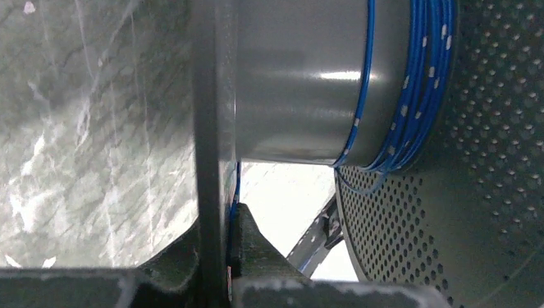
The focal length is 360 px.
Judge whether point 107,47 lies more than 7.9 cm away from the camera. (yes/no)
yes
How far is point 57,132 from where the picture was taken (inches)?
approximately 6.0 in
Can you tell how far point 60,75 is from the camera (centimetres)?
approximately 14.5 cm
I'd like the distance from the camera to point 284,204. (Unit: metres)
approximately 0.379 m
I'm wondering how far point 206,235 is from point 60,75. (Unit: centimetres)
approximately 12.4 cm
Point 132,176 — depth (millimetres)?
approximately 197 mm
